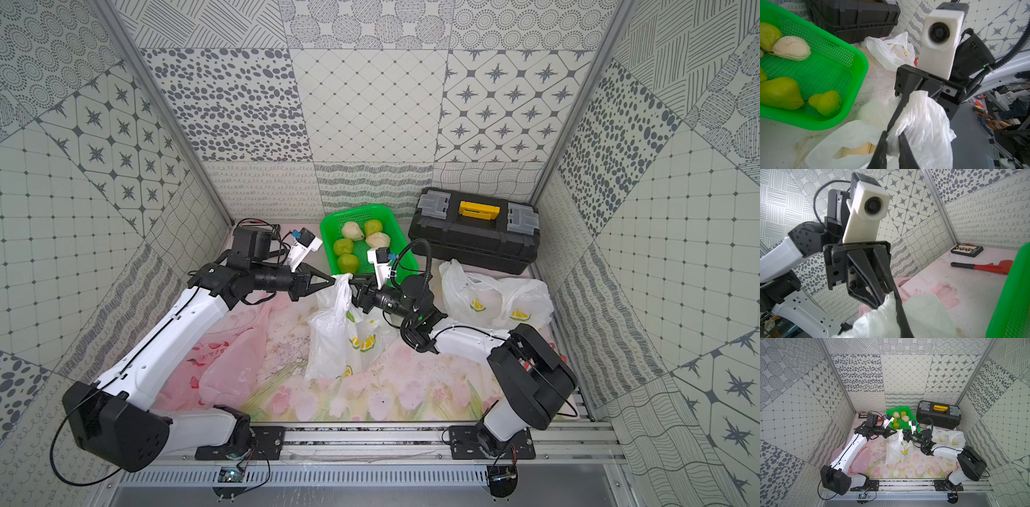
The spot at <809, 115> appears at a camera distance of 27.4 centimeters.
The distance from the spot at <857, 69> to the spot at <978, 114> is 92.4 centimeters.
From where the picture was taken, the spot at <978, 114> is about 73.3 centimeters away.
distance from the spot at <809, 115> to the spot at <925, 157> is roughly 33.2 centimeters
The 3D distance between the spot at <938, 120> and the spot at <859, 72> comes to 31.9 centimeters.
